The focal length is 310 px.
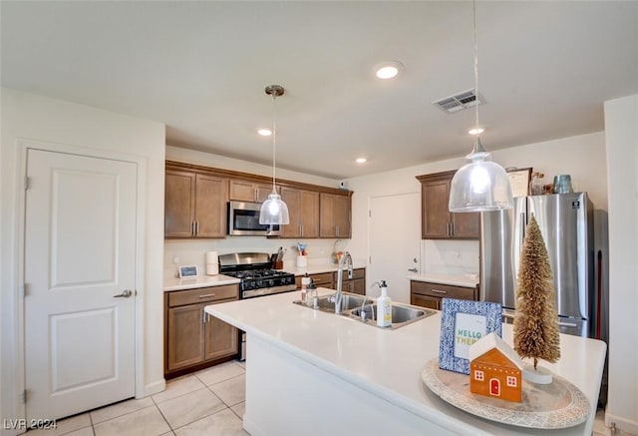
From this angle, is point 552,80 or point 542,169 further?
point 542,169

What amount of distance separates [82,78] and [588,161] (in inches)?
174

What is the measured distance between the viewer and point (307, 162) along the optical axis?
14.3 feet

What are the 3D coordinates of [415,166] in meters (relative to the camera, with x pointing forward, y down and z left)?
(4.51, -0.76, -1.42)

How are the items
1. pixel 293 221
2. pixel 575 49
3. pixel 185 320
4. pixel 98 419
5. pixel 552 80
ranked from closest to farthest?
pixel 575 49
pixel 552 80
pixel 98 419
pixel 185 320
pixel 293 221

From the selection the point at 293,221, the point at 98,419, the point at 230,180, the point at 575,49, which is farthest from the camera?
the point at 293,221

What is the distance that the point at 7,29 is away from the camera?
5.11 ft

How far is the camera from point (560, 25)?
150 centimetres

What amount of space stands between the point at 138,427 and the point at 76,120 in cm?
242

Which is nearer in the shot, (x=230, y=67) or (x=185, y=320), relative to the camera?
(x=230, y=67)

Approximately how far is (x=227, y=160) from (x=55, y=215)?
2.12m

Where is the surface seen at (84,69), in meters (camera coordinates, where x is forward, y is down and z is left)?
(1.92, -0.93, 1.48)

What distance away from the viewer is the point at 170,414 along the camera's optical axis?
8.09 ft

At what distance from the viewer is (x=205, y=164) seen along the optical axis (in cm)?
395

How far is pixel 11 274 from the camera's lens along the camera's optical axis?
2168mm

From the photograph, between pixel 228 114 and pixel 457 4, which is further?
pixel 228 114

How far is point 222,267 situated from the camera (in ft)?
13.1

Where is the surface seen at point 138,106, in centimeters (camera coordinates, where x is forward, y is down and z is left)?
(247, -90, 146)

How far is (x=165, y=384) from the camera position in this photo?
2.90 metres

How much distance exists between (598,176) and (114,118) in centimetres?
454

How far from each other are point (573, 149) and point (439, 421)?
3.44 metres

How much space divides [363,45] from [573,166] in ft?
9.40

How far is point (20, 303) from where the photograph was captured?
221cm
